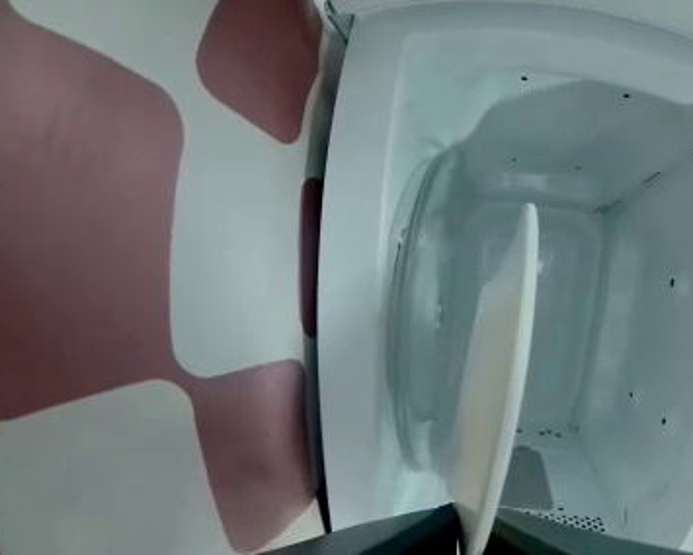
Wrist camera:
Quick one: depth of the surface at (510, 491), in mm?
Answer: Looks like 171 millimetres.
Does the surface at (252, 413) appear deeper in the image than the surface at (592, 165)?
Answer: no
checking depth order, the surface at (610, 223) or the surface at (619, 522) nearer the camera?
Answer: The surface at (619, 522), it seems.
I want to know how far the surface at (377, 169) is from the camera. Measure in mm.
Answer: Roughly 132 millimetres.
